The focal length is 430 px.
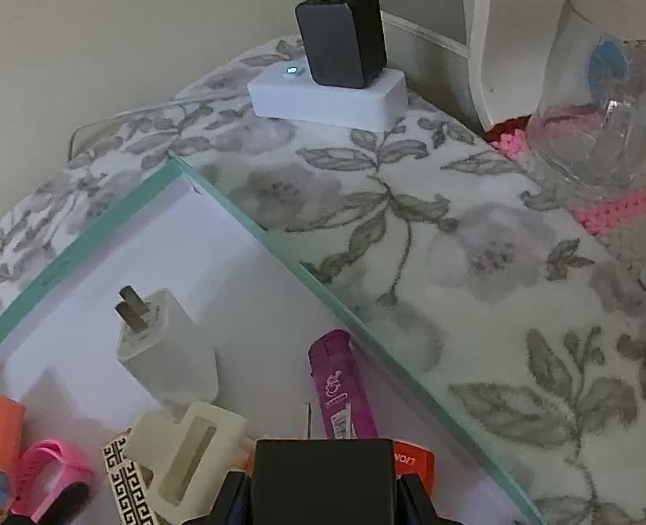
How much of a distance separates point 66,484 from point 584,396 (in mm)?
254

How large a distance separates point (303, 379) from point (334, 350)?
23 millimetres

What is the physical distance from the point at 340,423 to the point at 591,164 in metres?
0.223

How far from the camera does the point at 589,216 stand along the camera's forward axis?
23.2 cm

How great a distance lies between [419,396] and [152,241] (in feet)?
0.675

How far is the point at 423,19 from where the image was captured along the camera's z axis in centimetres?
38.6

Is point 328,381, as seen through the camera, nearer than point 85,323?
Yes

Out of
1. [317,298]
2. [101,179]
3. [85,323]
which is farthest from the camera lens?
[101,179]

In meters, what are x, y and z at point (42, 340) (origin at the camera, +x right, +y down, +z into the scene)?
(-0.198, 0.043, 0.254)

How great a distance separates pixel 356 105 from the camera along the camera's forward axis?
290 millimetres

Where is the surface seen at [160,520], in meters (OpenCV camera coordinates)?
(-0.071, 0.106, 0.150)

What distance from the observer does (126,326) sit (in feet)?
0.580

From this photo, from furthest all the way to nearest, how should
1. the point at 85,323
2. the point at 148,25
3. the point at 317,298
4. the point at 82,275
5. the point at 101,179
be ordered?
the point at 148,25
the point at 101,179
the point at 82,275
the point at 85,323
the point at 317,298

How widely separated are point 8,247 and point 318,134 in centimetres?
31.4

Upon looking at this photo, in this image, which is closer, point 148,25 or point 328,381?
point 328,381

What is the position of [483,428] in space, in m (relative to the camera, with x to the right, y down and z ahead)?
(0.069, 0.067, 0.162)

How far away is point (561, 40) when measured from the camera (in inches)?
8.45

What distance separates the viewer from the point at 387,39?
0.443 m

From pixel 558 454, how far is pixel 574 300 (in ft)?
0.259

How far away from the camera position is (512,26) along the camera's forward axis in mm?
235

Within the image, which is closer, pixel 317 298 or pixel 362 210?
pixel 317 298

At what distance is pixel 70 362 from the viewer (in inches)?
9.26

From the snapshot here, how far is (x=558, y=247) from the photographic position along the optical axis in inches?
8.29
